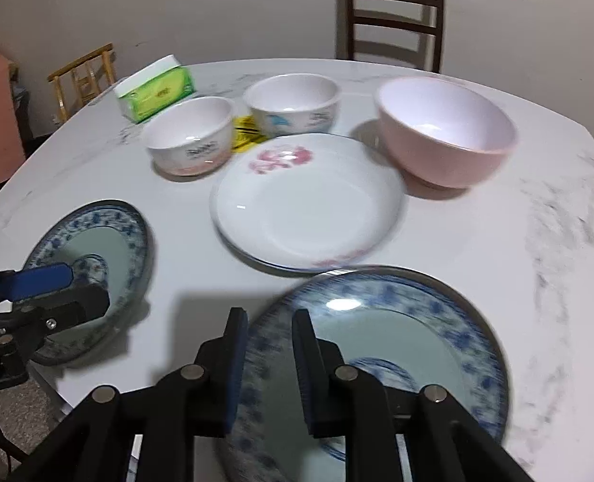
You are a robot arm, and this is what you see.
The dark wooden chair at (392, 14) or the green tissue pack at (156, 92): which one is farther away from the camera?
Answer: the dark wooden chair
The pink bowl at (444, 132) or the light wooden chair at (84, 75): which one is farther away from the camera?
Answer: the light wooden chair
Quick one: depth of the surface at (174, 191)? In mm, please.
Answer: roughly 312 mm
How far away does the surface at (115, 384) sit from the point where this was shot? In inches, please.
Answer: roughly 7.1 in
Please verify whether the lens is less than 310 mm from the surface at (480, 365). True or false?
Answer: true
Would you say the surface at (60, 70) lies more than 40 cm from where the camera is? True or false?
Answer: true
